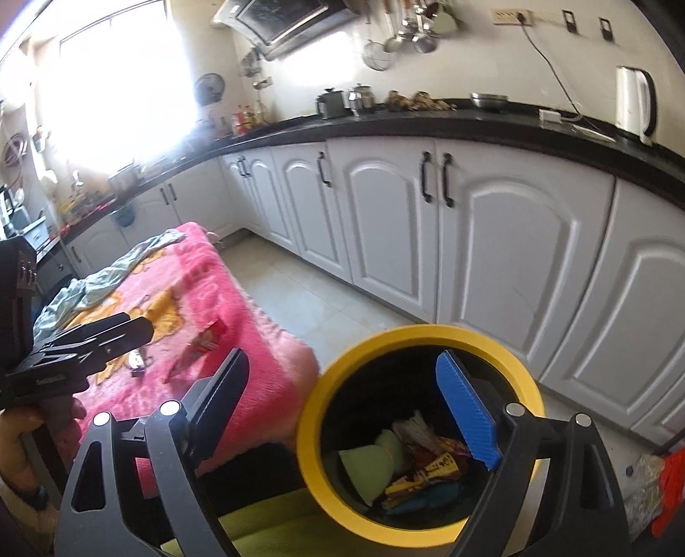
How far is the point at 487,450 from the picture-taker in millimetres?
62

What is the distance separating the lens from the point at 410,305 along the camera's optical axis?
0.905 m

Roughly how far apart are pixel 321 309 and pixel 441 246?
674mm

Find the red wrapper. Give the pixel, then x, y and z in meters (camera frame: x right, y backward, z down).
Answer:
[200,349], at (-0.169, -0.282, 0.084)

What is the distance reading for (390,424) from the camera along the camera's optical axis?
1.386ft

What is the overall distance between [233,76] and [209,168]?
3.560ft

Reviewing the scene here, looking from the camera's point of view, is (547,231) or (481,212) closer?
(547,231)

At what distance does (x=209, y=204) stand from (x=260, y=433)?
6.004 feet

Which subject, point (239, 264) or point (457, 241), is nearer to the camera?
point (457, 241)

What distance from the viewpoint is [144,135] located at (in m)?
1.516

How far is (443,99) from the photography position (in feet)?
2.880

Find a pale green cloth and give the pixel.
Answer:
[104,275]

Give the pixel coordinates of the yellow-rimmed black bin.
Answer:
(415, 433)

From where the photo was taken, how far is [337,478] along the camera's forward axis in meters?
0.257

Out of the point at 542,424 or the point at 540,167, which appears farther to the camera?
the point at 540,167

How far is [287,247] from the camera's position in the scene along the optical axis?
1471mm

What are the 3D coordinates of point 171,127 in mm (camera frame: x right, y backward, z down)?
(-1432, -1647, -1271)

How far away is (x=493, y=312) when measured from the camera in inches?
24.86

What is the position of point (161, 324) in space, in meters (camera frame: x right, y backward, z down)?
(-0.303, -0.373, 0.076)

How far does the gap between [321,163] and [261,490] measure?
894 mm
